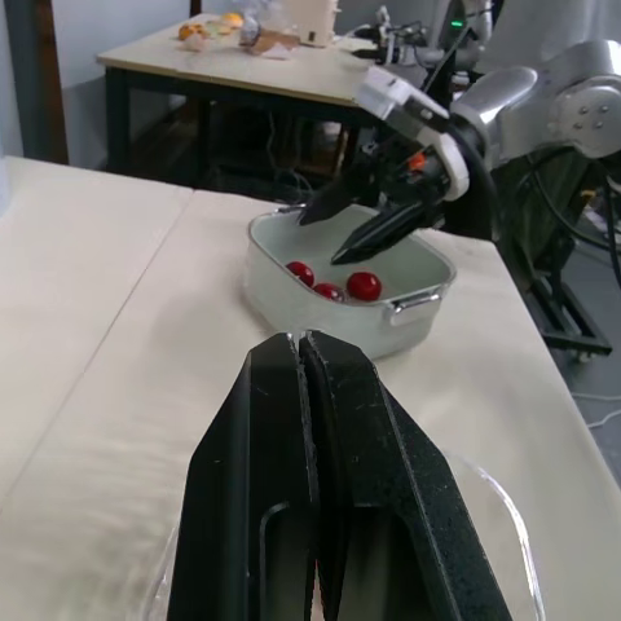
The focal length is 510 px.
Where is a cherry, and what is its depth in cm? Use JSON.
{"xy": [365, 287], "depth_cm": 42.9}
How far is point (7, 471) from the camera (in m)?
0.30
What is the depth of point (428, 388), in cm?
39.7
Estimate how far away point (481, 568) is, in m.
0.06
